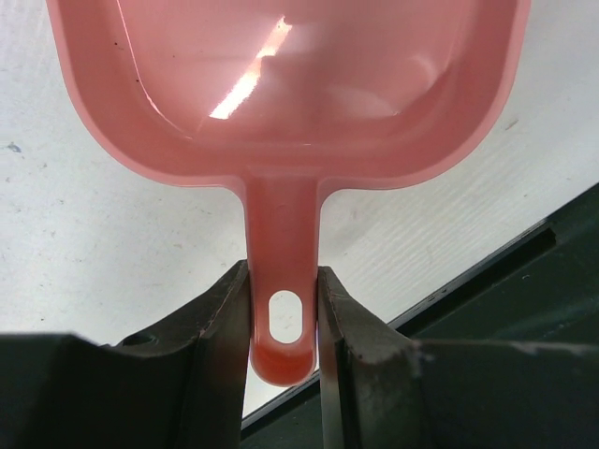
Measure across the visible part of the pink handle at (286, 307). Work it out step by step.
True size ≈ 8.0 cm
Opposite edges: (281, 176), (290, 384)
Size in the image = √((290 - 281)² + (384 - 176)²) = 208 px
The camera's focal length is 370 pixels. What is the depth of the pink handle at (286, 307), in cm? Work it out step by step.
Depth = focal length × true size / size in the image = 370 × 8.0 / 208 = 14.2 cm
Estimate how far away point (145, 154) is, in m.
0.13
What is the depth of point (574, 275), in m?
0.21
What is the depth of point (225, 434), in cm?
8.8
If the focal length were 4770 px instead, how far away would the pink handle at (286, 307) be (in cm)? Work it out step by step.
Depth = focal length × true size / size in the image = 4770 × 8.0 / 208 = 183.5 cm
